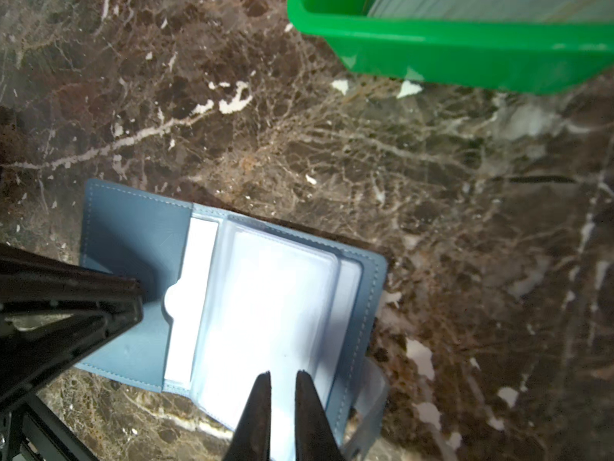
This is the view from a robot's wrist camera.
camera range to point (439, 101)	10.6 centimeters
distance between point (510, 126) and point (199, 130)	14.2 centimeters
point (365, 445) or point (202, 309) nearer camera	point (365, 445)
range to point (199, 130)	14.6 centimeters
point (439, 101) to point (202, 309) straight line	13.7 centimeters
